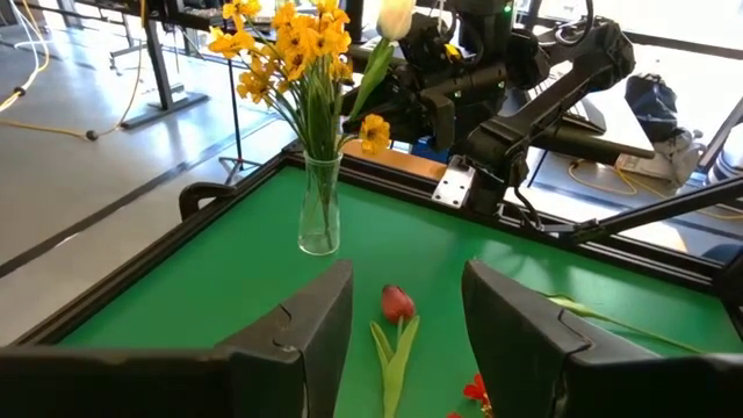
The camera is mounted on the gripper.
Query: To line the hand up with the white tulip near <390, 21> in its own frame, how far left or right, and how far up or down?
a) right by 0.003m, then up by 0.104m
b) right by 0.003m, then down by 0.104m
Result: a
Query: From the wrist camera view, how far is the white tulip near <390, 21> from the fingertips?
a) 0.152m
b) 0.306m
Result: b
